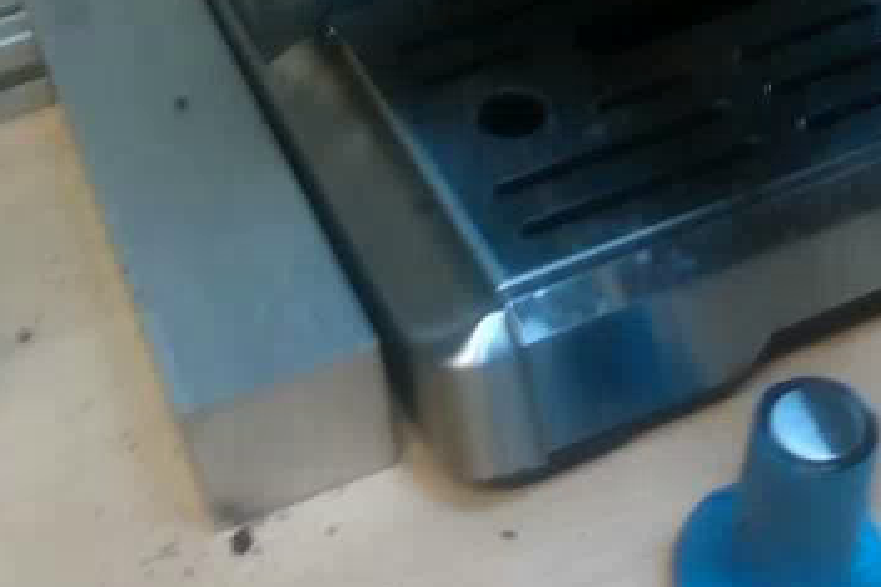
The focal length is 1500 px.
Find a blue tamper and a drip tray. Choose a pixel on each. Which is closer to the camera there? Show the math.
Blue tamper: pixel (785, 560), depth ≈ 32.9 cm
Drip tray: pixel (601, 165), depth ≈ 38.0 cm
Compare the depths: 32.9 < 38.0
Answer: blue tamper
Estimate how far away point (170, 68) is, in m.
0.436
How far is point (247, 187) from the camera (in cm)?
40.1
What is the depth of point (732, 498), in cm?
35.5
